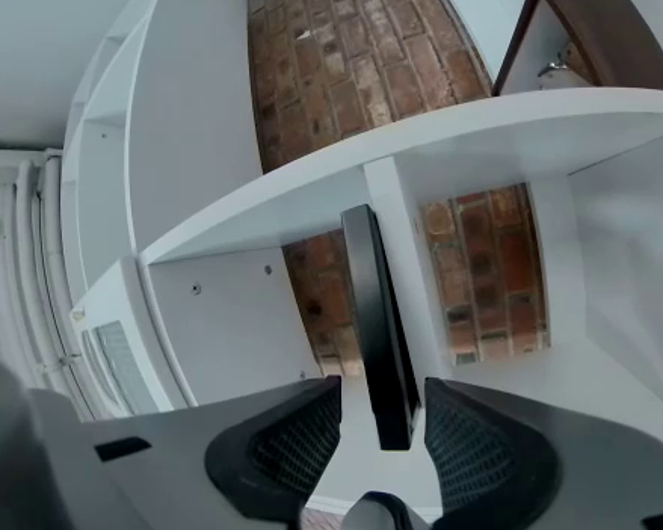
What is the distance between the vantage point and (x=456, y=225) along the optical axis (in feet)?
1.151

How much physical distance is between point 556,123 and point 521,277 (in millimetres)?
346

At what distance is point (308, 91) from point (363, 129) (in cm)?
16.4

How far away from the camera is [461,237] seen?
350 millimetres

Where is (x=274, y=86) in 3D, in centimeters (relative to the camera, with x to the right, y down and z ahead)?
(-15.0, -41.4, 46.1)

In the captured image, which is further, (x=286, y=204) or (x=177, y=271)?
(x=177, y=271)

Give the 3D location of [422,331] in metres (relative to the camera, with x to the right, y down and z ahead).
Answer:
(0.043, 0.033, 0.103)

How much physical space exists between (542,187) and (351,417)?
424 mm

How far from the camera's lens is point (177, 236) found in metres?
0.175

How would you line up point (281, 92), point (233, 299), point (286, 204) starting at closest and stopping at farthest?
point (286, 204) < point (233, 299) < point (281, 92)

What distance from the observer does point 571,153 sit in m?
0.113

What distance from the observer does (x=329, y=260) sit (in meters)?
0.461

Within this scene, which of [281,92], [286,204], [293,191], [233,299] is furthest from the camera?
[281,92]

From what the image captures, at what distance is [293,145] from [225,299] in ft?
1.141

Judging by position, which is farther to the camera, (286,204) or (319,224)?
(319,224)

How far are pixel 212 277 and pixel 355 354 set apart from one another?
0.331 metres

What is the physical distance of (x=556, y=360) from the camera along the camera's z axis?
21.4cm

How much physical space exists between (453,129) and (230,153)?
37.6cm

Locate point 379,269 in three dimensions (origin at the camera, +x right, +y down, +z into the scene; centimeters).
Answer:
(2.2, 0.2, 10.3)

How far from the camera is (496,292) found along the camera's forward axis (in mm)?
337

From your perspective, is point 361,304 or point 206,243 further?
point 206,243

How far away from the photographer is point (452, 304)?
374mm

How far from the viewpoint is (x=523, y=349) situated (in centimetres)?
32.6
